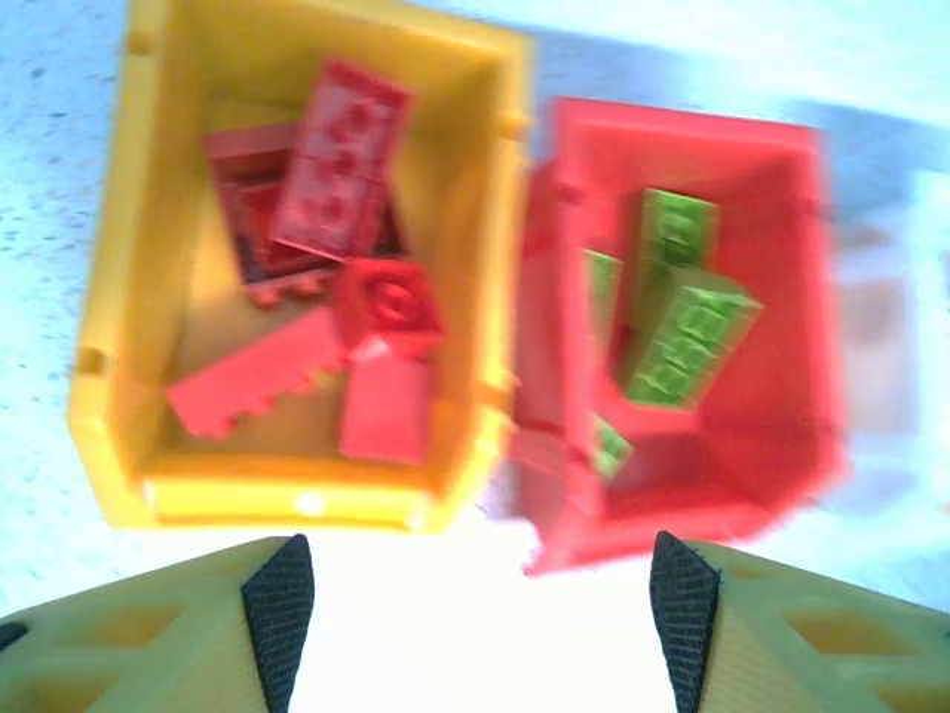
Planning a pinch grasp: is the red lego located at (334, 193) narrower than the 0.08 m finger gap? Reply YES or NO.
YES

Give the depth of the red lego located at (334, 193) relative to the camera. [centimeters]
Approximately 19.9 cm

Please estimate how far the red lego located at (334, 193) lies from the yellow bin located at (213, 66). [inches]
Approximately 2.7 in

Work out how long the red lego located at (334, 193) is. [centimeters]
Approximately 6.3 cm

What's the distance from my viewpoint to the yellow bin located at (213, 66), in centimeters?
Approximately 20.9 cm

